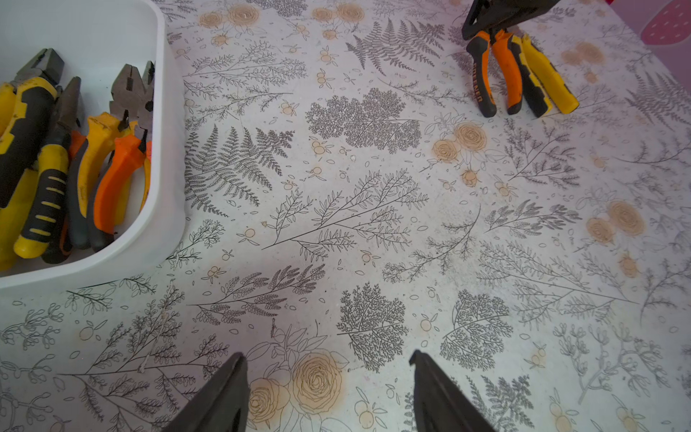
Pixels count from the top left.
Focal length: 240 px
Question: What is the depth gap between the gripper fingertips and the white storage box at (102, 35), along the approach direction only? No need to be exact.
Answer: Approximately 23 cm

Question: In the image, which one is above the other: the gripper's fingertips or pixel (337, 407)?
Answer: The gripper's fingertips

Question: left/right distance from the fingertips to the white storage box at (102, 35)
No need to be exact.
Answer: Left 23 cm

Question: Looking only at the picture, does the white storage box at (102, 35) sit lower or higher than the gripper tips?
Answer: Higher

